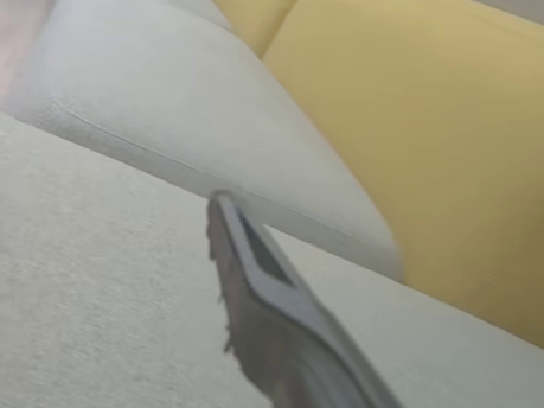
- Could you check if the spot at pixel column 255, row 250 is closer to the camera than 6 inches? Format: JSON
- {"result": true}
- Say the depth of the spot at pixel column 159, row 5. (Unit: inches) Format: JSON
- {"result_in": 54.5}
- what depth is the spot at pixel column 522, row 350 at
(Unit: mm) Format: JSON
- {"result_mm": 648}
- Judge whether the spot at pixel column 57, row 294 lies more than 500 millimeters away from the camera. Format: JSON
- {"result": false}
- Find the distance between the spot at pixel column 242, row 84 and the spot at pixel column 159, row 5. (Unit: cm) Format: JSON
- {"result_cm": 45.7}
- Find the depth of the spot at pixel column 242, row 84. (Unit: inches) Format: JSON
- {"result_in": 42.6}
